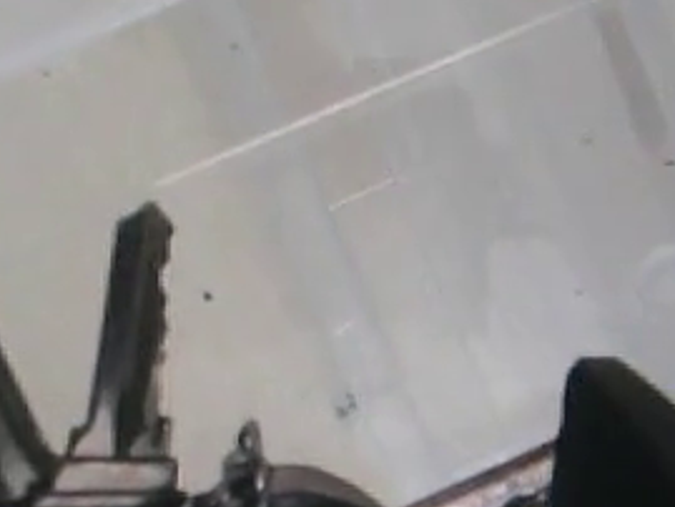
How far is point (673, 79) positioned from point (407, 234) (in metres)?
0.078

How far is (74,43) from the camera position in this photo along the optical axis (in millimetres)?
277

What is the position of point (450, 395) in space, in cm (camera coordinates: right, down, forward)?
(2.8, 3.5, 32.0)

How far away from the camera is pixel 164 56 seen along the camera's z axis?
282 mm

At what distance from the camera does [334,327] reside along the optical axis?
1.012 feet

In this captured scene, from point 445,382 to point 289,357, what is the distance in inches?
1.61

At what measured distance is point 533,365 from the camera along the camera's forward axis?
12.76 inches

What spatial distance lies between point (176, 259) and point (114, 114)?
1.50 inches

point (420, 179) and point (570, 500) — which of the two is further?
point (420, 179)

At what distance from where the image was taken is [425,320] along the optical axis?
1.030 feet

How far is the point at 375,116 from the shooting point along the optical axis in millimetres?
299

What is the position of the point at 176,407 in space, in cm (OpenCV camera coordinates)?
(-3.9, 3.7, 30.3)

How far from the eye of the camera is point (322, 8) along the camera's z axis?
0.289 meters

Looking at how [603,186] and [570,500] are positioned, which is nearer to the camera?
[570,500]

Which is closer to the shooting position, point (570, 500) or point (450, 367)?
point (570, 500)

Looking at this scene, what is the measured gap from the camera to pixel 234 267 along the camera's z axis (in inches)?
11.76

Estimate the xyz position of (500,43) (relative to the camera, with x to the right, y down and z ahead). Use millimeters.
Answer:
(40, -51, 302)

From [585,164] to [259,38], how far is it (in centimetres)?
9.0

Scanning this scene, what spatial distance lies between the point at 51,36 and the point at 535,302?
138 mm

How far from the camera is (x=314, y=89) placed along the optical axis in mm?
293

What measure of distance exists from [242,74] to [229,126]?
0.013m
